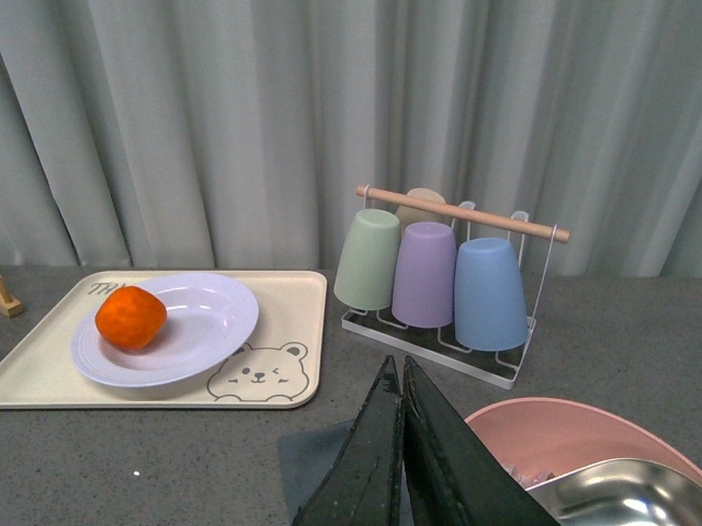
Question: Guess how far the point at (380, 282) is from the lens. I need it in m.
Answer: About 0.524 m.

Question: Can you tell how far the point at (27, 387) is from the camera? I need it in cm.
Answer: About 49.9 cm.

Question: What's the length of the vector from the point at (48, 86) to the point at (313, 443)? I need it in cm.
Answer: About 56.7 cm.

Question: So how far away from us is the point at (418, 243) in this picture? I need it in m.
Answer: About 0.480 m.

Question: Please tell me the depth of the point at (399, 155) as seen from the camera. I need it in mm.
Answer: About 683 mm.

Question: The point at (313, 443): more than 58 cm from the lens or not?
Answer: Nope.

